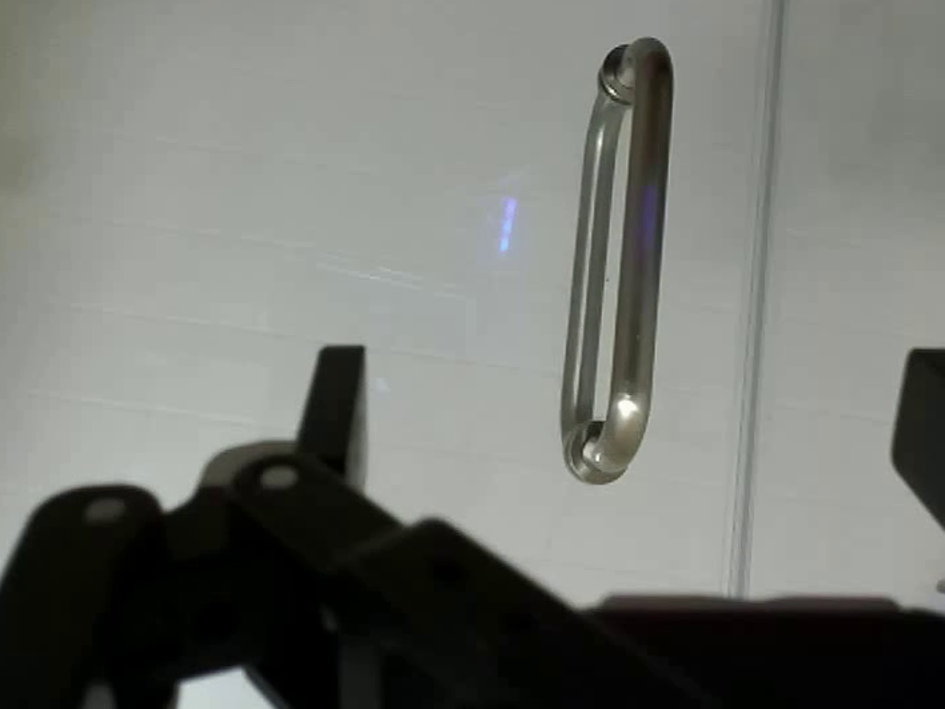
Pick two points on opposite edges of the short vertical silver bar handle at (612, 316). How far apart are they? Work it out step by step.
Actual size ≈ 22.4 cm
Edge pixels: (600, 483), (633, 40)
Size in pixels = √((633 − 600)² + (483 − 40)²) = 444 px
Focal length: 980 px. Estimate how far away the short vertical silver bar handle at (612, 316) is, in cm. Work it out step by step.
Depth = focal length × actual size / size in pixels = 980 × 22.4 / 444 = 49.4 cm
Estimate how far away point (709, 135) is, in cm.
118.6
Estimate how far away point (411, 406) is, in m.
1.139
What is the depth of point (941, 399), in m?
0.149
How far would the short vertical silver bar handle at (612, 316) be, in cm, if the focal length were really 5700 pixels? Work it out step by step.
Depth = focal length × actual size / size in pixels = 5700 × 22.4 / 444 = 287.6 cm
